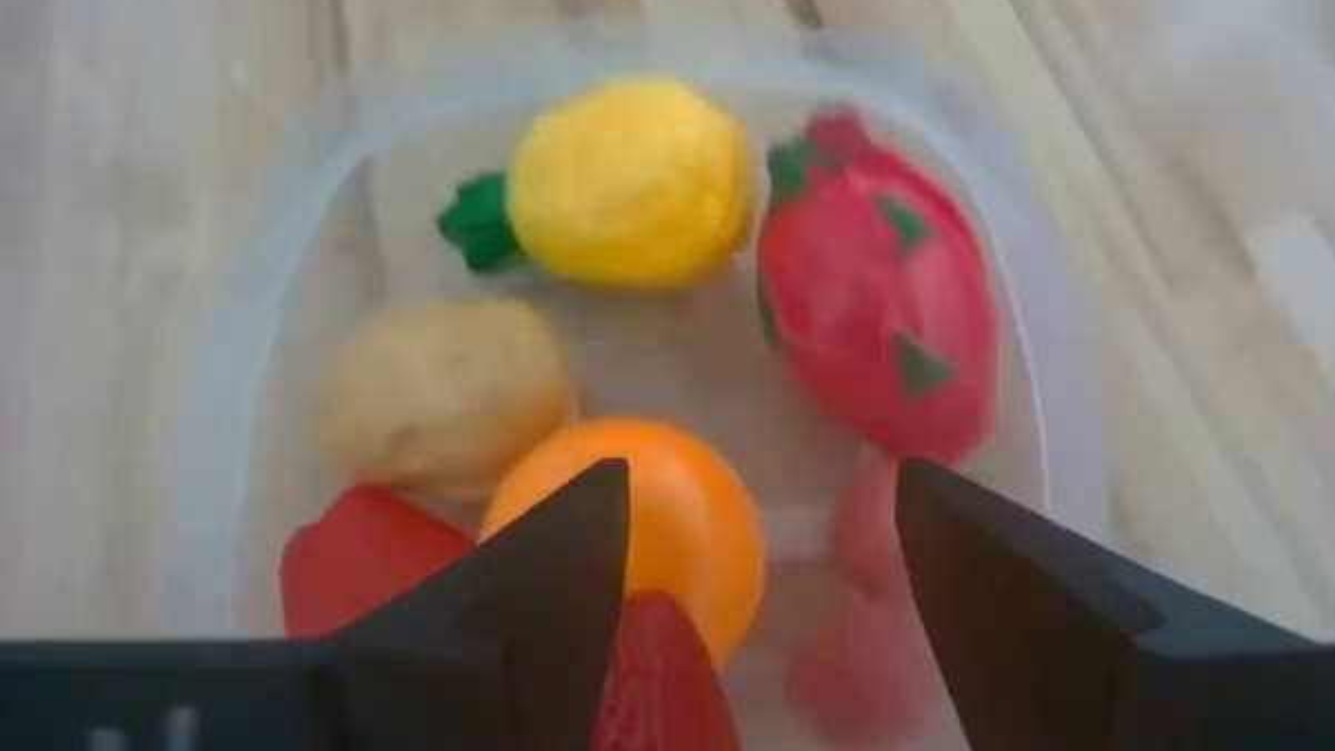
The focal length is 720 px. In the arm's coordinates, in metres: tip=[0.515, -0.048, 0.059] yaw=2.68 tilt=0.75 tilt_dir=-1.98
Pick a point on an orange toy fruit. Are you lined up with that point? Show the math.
Orange toy fruit: pixel (698, 538)
Going straight down, the gripper lands at: (767, 511)
Offset right in the picture ≈ -0.013 m
Offset up in the picture ≈ -0.006 m
Picture right, in the arm's axes = (cos(yaw), sin(yaw)) = (cos(2.68), sin(2.68)) = (-0.895, 0.445)
Picture up, in the arm's axes = (-sin(yaw), cos(yaw)) = (-0.445, -0.895)
Move = offset right * picture right + offset up * picture up = -0.013 * (-0.895, 0.445) + (-0.006) * (-0.445, -0.895) = (0.014, 0.000) m
Goal = tip + move = (0.515, -0.048) + (0.014, 0.000) = (0.529, -0.048) m
Length of the move = sqrt(0.014^2 + 0.000^2) = 0.014 m
Lined up (within 0.02 m)? 0.014 < 0.02, so yes
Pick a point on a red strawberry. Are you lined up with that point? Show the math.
Red strawberry: pixel (378, 545)
Going straight down, the gripper lands at: (767, 511)
Offset right in the picture ≈ -0.074 m
Offset up in the picture ≈ -0.006 m
Picture right, in the arm's axes = (cos(yaw), sin(yaw)) = (cos(2.68), sin(2.68)) = (-0.895, 0.445)
Picture up, in the arm's axes = (-sin(yaw), cos(yaw)) = (-0.445, -0.895)
Move = offset right * picture right + offset up * picture up = -0.074 * (-0.895, 0.445) + (-0.006) * (-0.445, -0.895) = (0.069, -0.028) m
Goal = tip + move = (0.515, -0.048) + (0.069, -0.028) = (0.584, -0.076) m
Length of the move = sqrt(0.069^2 + (-0.028)^2) = 0.074 m
Lined up (within 0.02 m)? 0.074 >= 0.02, so no
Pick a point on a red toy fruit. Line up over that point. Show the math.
Red toy fruit: pixel (876, 289)
Going straight down, the gripper lands at: (767, 511)
Offset right in the picture ≈ 0.022 m
Offset up in the picture ≈ 0.041 m
Picture right, in the arm's axes = (cos(yaw), sin(yaw)) = (cos(2.68), sin(2.68)) = (-0.895, 0.445)
Picture up, in the arm's axes = (-sin(yaw), cos(yaw)) = (-0.445, -0.895)
Move = offset right * picture right + offset up * picture up = 0.022 * (-0.895, 0.445) + 0.041 * (-0.445, -0.895) = (-0.038, -0.027) m
Goal = tip + move = (0.515, -0.048) + (-0.038, -0.027) = (0.477, -0.075) m
Length of the move = sqrt((-0.038)^2 + (-0.027)^2) = 0.047 m
Lined up before the move (within 0.02 m)? 0.047 >= 0.02, so no
